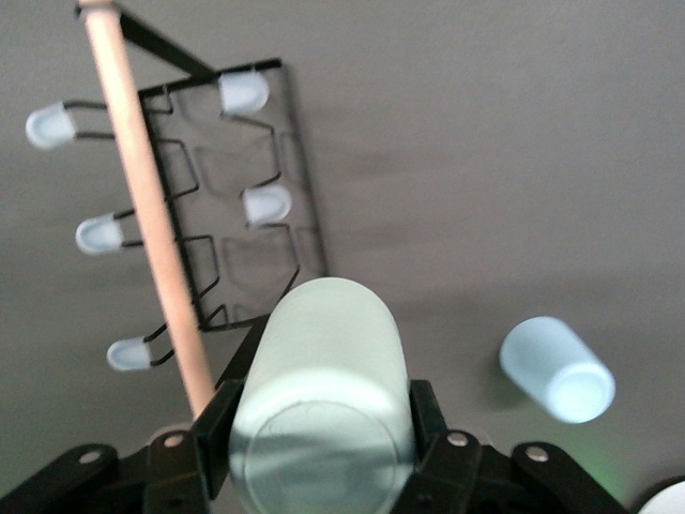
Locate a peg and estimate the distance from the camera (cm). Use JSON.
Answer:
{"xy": [265, 202], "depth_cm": 23.5}

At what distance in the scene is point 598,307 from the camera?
0.41m

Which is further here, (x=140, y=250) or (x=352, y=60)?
(x=140, y=250)

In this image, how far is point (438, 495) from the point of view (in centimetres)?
8.5

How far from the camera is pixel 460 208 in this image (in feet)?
1.27

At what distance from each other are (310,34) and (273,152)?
0.343 ft

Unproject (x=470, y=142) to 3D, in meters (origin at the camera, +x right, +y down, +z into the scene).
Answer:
(0.113, -0.105, 0.375)

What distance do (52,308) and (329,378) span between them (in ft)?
1.30

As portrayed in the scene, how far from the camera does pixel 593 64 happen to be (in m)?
0.36

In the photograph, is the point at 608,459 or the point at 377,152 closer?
the point at 377,152

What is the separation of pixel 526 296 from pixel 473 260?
6.6 cm

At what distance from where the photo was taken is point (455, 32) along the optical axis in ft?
1.16

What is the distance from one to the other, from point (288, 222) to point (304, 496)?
0.29 meters

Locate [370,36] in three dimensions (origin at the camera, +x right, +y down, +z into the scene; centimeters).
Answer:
(2.2, -19.1, 35.4)

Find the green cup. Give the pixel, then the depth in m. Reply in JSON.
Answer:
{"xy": [322, 395], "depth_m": 0.116}

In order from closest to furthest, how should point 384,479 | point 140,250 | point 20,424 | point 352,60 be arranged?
point 384,479 → point 352,60 → point 140,250 → point 20,424

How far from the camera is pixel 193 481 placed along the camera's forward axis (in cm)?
9.0

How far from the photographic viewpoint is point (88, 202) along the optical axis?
37.9cm

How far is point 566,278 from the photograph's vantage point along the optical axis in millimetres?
405
